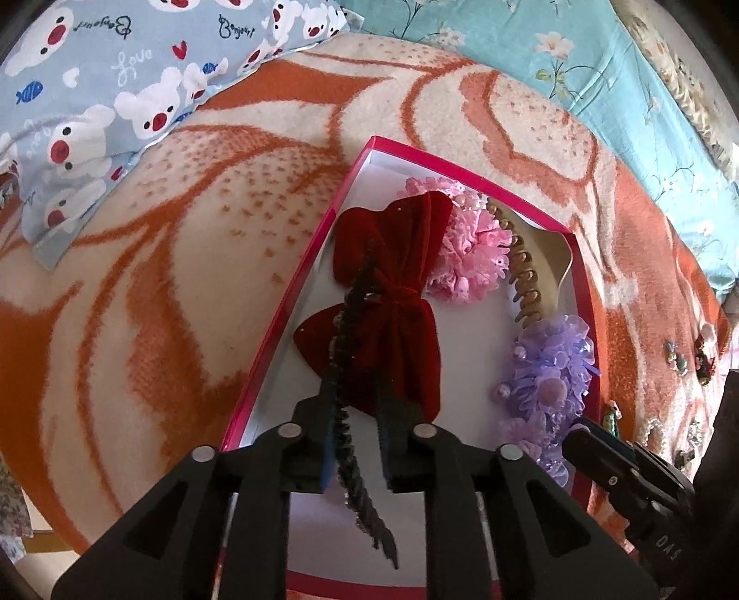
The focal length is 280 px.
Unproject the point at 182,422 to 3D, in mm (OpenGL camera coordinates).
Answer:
(-86, -59, -113)

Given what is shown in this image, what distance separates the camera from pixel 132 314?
0.132 meters

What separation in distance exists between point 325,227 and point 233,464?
12.7 cm

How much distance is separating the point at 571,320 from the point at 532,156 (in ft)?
0.862

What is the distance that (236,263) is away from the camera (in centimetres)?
16.0

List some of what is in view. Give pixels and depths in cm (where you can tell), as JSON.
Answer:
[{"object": "purple scrunchie", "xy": [549, 364], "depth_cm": 13.2}, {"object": "pink scrunchie", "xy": [470, 249], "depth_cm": 16.6}, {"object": "red velvet bow", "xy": [393, 286], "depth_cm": 14.4}, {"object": "pink-rimmed box", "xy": [583, 295], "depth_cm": 18.2}, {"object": "bear-print pillow", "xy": [106, 93]}, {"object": "black hair comb", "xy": [341, 350], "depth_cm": 13.0}]

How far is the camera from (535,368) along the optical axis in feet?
0.452

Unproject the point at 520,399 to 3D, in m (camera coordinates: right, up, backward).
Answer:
(0.094, -0.055, -0.135)

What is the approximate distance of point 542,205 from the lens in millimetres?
257

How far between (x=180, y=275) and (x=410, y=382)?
0.143 m

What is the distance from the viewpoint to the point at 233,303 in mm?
149

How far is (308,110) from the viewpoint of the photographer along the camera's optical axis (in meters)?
0.249

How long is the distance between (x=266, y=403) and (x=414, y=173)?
19.8cm

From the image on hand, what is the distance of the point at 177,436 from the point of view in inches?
4.28

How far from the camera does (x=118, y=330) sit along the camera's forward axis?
0.125 metres

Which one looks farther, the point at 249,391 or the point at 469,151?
the point at 469,151

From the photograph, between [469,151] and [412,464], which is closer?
[412,464]

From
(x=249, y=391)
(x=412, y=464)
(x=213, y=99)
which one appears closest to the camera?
(x=412, y=464)
